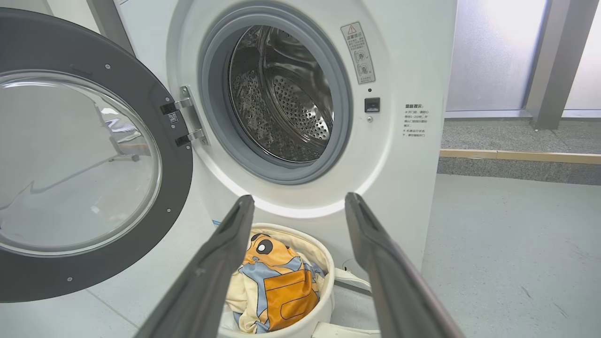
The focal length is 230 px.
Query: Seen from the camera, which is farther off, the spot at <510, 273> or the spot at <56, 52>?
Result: That's the spot at <510, 273>.
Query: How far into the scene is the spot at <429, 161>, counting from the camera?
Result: About 34.6cm.
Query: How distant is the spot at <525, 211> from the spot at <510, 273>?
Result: ~30.5cm
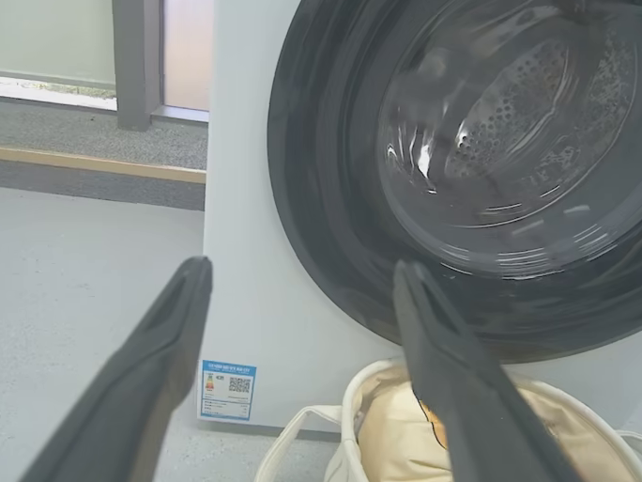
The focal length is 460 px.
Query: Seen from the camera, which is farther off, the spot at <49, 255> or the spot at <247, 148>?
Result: That's the spot at <49, 255>.
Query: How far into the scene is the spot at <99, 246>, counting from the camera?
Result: About 103.8cm.
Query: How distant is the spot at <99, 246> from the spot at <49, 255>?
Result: ~10.2cm
